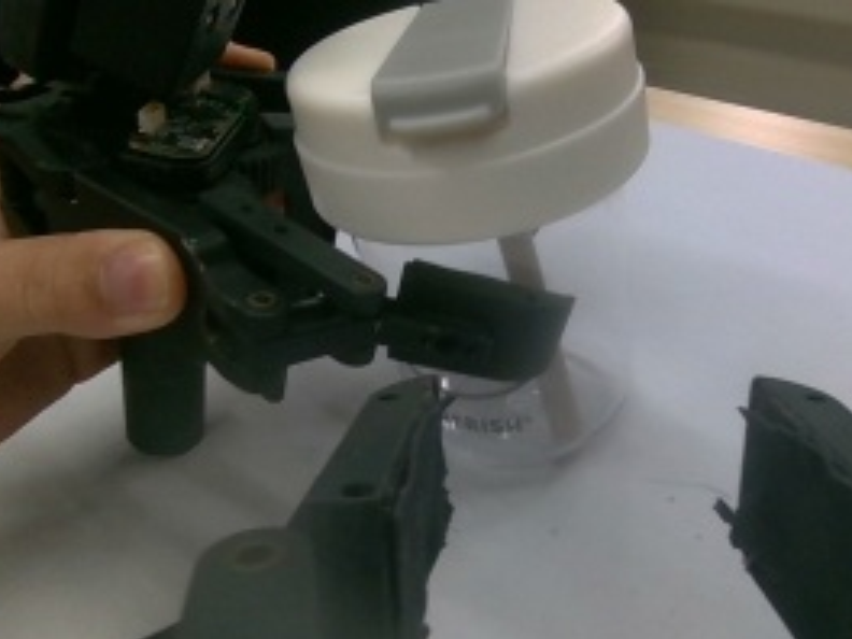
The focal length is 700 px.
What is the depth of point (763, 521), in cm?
9.5
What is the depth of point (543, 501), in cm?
20.3
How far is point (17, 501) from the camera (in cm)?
21.7
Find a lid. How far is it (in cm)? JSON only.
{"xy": [495, 98], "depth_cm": 12.7}
